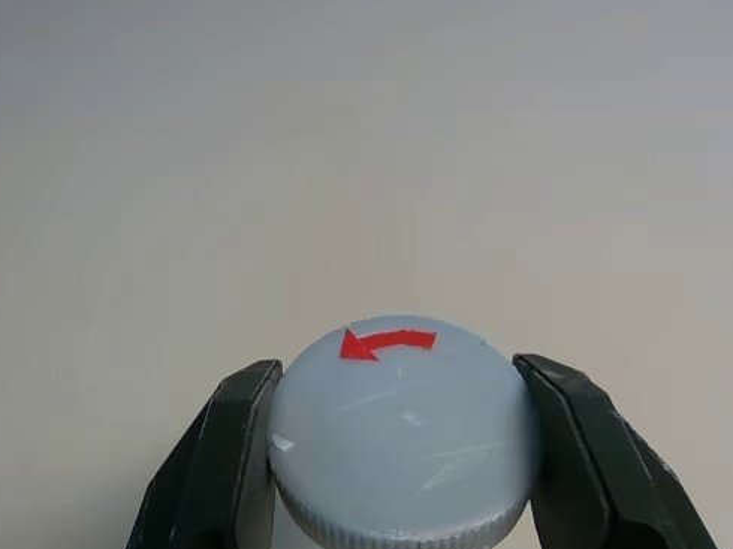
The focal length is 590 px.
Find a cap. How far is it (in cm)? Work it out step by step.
Pixel: (406, 442)
Endpoints: (271, 445), (536, 445)
Apparent size = 536 - 271 = 265 px
True size ≈ 4.8 cm
Depth = focal length · true size / apparent size = 590 · 4.8 / 265 = 10.7 cm
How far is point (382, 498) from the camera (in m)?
0.099
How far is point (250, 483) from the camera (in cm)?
9.0
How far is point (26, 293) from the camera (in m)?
0.319
